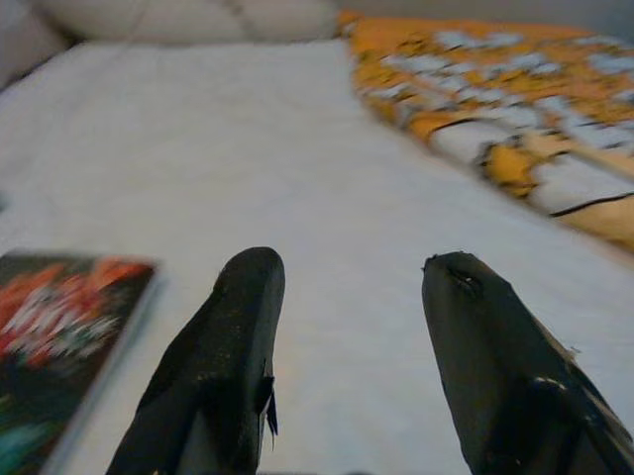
**Question:** I'm trying to figure out if the spot at pixel <430, 243> or the spot at pixel <292, 53> is closer to the camera. Which?
**Answer:** spot at pixel <430, 243>

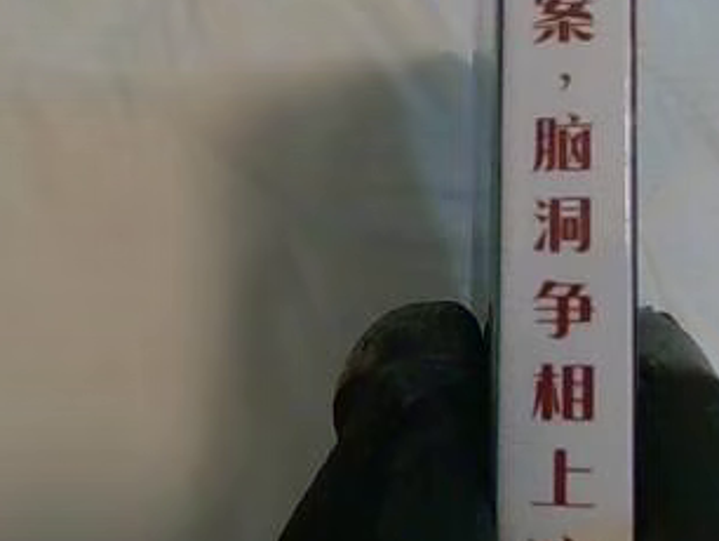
**Question:** I'm trying to figure out if the spot at pixel <710, 306> or the spot at pixel <454, 497> is closer to the camera. Which?
**Answer:** spot at pixel <454, 497>

